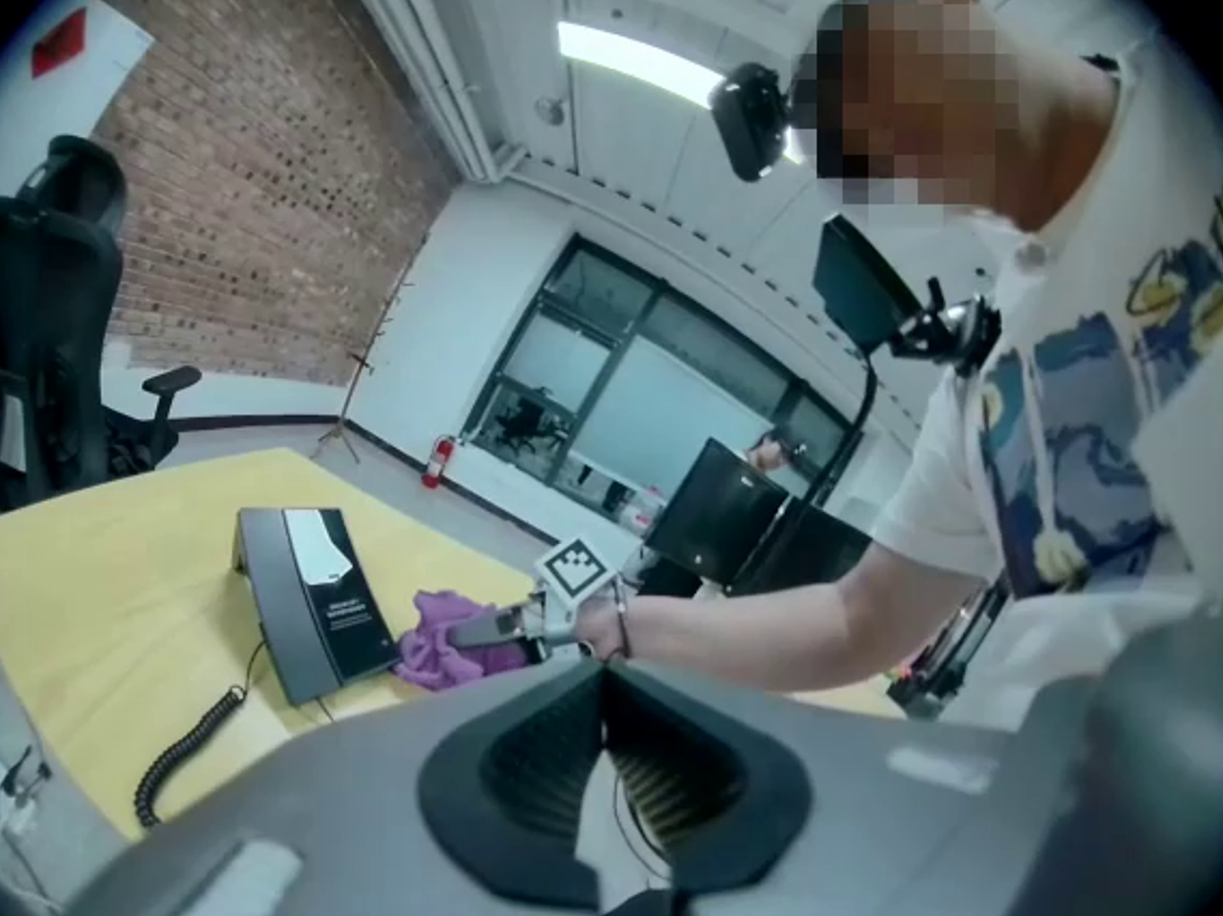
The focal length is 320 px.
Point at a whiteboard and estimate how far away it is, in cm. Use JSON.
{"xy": [658, 411], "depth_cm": 286.9}
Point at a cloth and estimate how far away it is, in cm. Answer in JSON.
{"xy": [433, 663], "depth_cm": 30.3}
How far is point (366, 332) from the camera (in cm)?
221.1
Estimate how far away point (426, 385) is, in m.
2.466
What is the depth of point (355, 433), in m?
2.493
